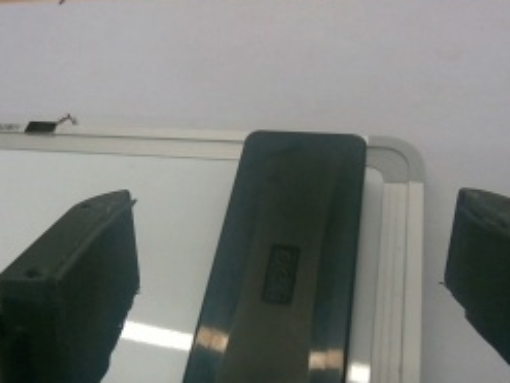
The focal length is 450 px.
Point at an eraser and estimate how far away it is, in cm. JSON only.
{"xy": [278, 293], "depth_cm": 15.0}
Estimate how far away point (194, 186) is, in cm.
21.5
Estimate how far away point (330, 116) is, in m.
0.24
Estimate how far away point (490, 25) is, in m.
0.26
